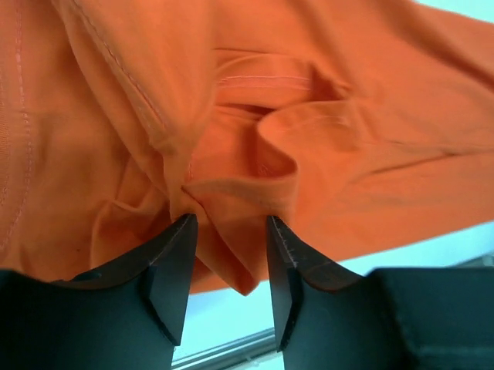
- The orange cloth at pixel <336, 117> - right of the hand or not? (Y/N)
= Y
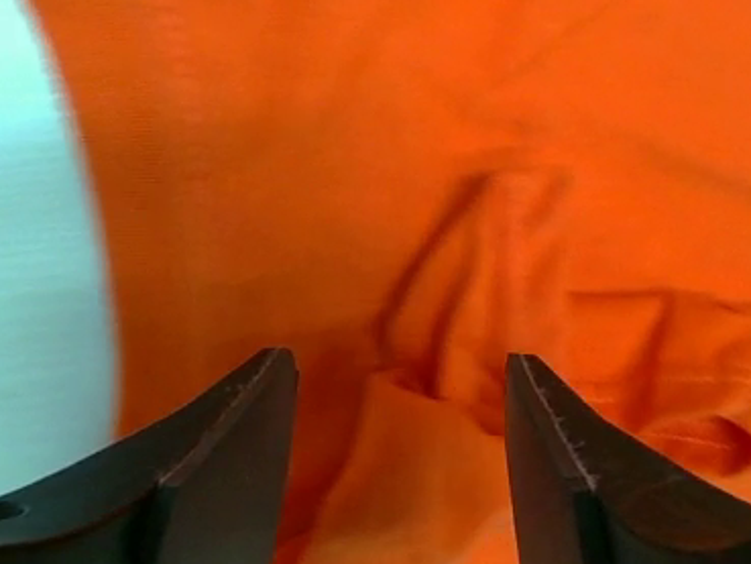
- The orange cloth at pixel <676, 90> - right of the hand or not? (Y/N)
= Y
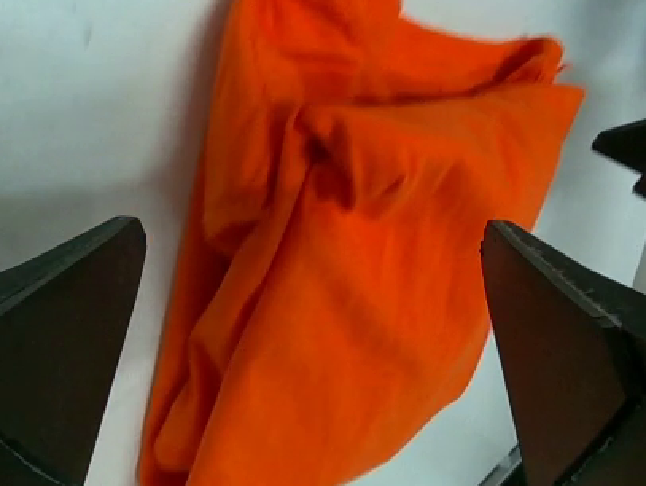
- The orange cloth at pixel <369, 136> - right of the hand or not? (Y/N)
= Y
